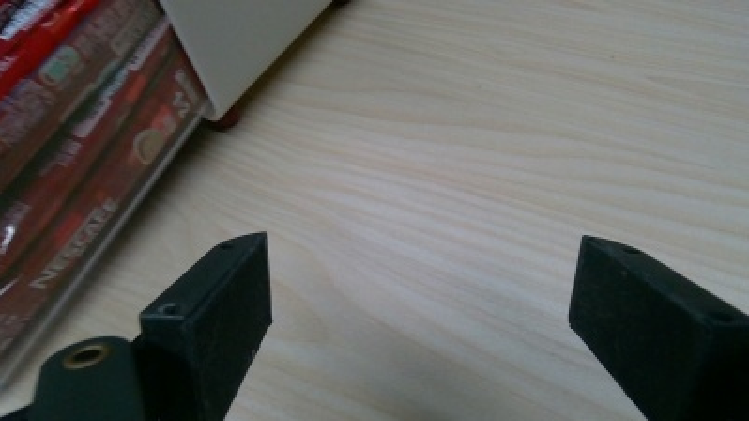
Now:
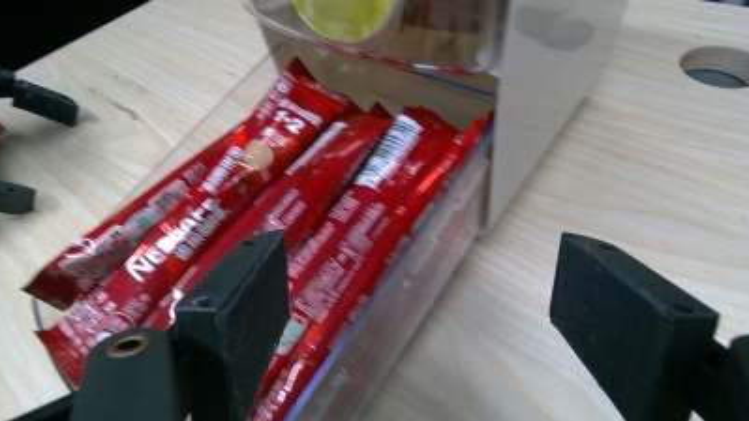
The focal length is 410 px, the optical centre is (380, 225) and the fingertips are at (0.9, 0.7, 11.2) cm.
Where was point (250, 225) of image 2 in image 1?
out of view
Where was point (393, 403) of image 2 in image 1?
[114, 294]
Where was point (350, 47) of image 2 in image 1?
out of view
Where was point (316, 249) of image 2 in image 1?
out of view
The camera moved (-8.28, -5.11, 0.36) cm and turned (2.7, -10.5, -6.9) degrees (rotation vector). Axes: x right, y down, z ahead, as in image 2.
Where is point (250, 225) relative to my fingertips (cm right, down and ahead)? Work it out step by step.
Match in image 1: out of view, so can't triangulate
Depth: about 14.3 cm
Right of the camera = (x - centre x) * depth / focal length = (250 - 380) * 14.3 / 410 = -4.5 cm
Down from the camera = (y - centre y) * depth / focal length = (225 - 225) * 14.3 / 410 = 0.0 cm
Offset = (right, down, depth) - fingertips = (-4.5, 0.0, 14.3) - (0.9, 0.7, 11.2) = (-5.4, -0.7, 3.1) cm
Between the fingers? no
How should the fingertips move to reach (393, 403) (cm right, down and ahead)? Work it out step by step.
Match in image 1: (114, 294)
Lens distortion: small
Corrected for the turn = (114, 294) rotated by (-2.7, 10.5, 6.9) degrees = (202, 281)
Shift in x = 202 - 393 = -191 px
Pixels from centre = 202 - 380 = -178 px
Depth = (focal length * move right - pixels from centre * move ahead) / shift = (410 * (-8.28) - (-178) * 0.36) / (-191) = (-3394.8 - (-64.08)) / (-191) = -3330.72 / (-191) = 17.4 cm
Right of the camera = (x - centre x) * depth / focal length = (393 - 380) * 17.4 / 410 = 0.6 cm
Down from the camera = (y - centre y) * depth / focal length = (403 - 225) * 17.4 / 410 = 7.6 cm
Offset = (right, down, depth) - fingertips = (0.6, 7.6, 17.4) - (0.9, 0.7, 11.2) = (-0.3, 6.9, 6.2) cm
Between the fingers? no
